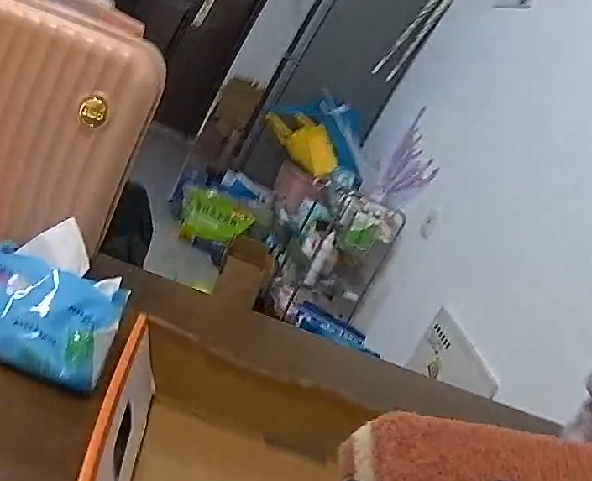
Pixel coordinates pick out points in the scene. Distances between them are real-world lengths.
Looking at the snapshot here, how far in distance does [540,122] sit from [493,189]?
0.780 feet

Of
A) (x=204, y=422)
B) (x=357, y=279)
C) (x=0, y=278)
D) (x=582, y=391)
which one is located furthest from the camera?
(x=357, y=279)

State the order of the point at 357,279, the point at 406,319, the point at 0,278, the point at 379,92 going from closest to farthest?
the point at 0,278
the point at 406,319
the point at 357,279
the point at 379,92

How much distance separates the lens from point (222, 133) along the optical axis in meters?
4.196

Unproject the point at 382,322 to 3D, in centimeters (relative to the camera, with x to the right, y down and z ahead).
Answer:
(28.6, 27.2, 205.7)

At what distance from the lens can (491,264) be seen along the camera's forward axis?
158.4 centimetres

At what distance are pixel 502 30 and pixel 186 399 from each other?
2091mm

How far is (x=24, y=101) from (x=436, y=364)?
1332mm

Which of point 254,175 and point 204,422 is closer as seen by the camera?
point 204,422

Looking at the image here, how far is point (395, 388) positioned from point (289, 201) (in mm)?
2074

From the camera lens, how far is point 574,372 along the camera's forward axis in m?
1.122

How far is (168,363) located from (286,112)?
8.377ft

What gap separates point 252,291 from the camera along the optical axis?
2.243 m

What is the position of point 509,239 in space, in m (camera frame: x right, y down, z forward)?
(0.543, -0.009, 1.549)

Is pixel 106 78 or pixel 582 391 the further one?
pixel 582 391

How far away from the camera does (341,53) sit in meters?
2.961

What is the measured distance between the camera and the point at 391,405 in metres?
0.669

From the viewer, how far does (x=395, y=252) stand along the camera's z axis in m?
2.210

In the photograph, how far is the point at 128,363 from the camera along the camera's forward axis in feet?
1.319

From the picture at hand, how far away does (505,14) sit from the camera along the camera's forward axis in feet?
7.213

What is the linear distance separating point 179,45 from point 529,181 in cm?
351.1

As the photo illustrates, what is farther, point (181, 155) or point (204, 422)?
point (181, 155)

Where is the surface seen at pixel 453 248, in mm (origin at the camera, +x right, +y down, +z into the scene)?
(462, 21, 1820)
